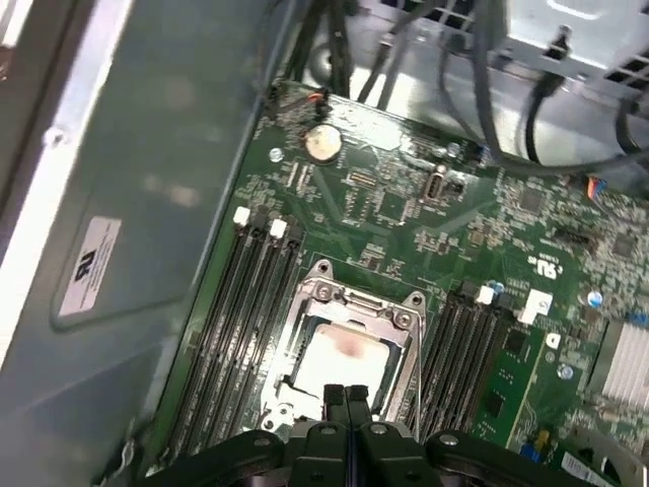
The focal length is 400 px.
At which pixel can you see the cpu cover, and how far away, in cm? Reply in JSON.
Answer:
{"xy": [365, 298], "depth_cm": 22.1}

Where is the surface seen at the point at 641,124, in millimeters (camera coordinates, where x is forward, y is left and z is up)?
(243, -195, 75)

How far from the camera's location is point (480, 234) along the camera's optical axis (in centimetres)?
22.6

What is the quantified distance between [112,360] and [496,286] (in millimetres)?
190

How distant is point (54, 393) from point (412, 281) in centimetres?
17.2

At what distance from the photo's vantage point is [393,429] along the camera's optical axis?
11.2 centimetres

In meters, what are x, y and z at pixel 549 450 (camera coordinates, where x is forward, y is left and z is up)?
(0.208, -0.119, -0.106)

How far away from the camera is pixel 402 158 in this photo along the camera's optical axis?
9.03 inches

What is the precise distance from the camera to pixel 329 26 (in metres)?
0.24

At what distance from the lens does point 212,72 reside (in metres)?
0.16

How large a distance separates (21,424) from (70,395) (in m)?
0.02

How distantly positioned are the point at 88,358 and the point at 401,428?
10.6 cm

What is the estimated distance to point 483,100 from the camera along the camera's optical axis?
17.9 centimetres

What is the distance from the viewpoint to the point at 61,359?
120mm

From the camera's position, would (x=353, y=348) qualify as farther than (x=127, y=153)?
Yes

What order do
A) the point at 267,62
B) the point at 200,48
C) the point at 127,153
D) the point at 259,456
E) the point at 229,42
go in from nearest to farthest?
the point at 259,456, the point at 127,153, the point at 200,48, the point at 229,42, the point at 267,62

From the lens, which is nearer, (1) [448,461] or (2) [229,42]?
(1) [448,461]

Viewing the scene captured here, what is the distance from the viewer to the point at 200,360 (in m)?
0.23
